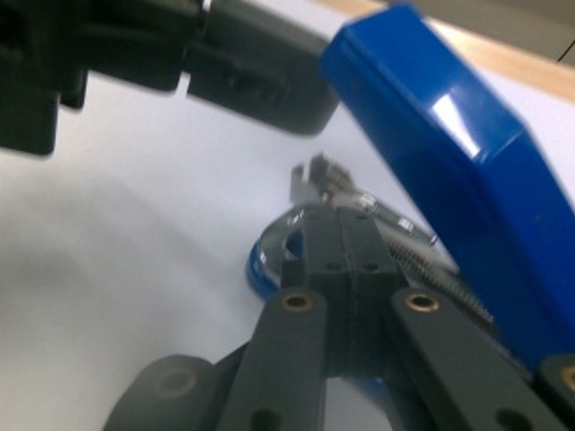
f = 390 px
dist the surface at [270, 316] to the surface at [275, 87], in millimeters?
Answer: roughly 58 mm
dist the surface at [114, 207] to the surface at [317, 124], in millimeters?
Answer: roughly 108 mm
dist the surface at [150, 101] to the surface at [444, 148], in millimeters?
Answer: roughly 195 mm
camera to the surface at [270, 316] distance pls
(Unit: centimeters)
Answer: roughly 6.1 cm
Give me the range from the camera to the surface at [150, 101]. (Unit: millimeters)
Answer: roughly 227 mm
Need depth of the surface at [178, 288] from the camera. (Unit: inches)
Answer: roughly 5.7 in
